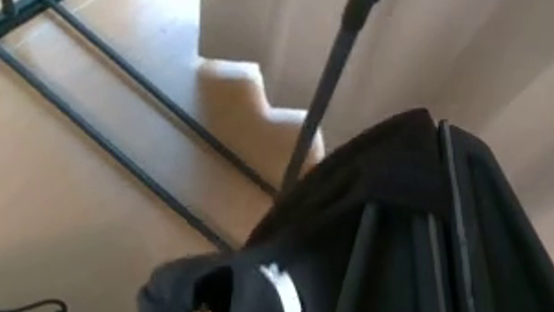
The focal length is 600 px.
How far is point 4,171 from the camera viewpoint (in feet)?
4.016

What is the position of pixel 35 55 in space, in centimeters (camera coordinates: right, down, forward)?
(-47.8, -20.2, 131.3)

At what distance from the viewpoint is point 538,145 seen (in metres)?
0.884

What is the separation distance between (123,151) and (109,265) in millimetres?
230

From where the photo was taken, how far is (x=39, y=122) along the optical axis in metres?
1.269

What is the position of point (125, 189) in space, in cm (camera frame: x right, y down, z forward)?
(-28.5, 6.6, 122.3)

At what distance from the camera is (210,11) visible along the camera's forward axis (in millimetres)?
1224

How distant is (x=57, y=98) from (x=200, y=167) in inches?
12.25

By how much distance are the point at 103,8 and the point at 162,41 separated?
0.143 meters

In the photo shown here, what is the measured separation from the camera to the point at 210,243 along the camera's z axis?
1207 mm

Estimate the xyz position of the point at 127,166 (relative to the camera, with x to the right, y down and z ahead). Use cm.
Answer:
(-28.5, 2.0, 123.9)

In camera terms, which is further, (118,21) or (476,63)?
(118,21)

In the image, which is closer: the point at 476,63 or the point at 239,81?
the point at 476,63

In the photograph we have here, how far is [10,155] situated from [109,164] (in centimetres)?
18.0

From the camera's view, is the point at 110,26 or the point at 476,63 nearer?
the point at 476,63

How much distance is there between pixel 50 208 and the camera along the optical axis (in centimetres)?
119.0

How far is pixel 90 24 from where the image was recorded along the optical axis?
136.0cm

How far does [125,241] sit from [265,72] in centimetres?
45.0

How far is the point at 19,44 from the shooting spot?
4.334 ft

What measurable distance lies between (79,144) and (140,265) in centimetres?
27.5

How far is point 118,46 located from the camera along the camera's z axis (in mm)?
1346
